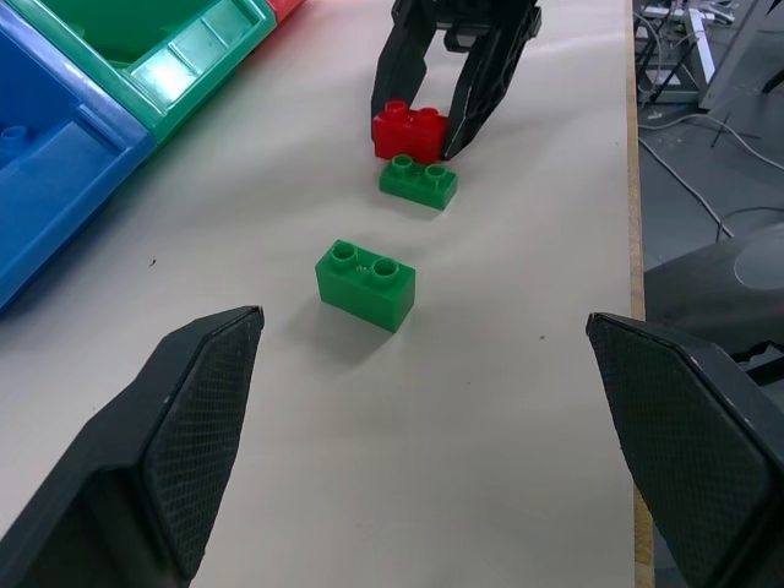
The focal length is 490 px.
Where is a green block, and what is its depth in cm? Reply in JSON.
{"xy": [371, 287], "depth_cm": 16.5}
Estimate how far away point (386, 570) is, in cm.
12.5
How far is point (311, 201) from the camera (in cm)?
22.4
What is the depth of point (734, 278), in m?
0.345
